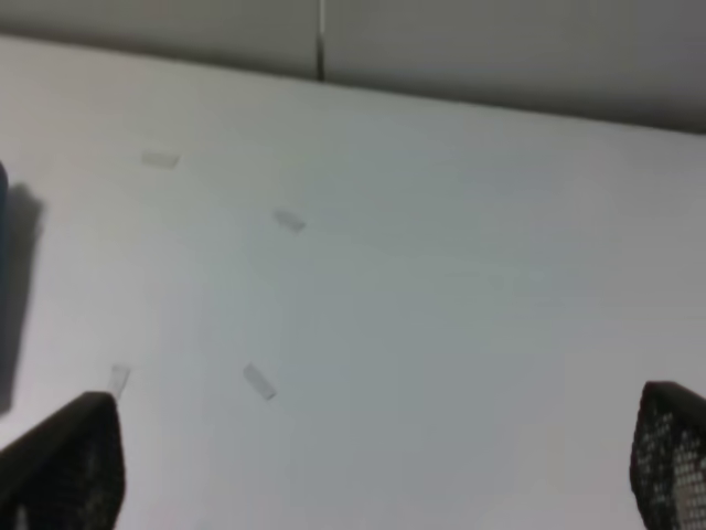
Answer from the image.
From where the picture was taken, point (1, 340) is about 48.4 cm away.
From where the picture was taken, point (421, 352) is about 49.5 cm away.
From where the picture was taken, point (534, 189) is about 56.1 cm away.
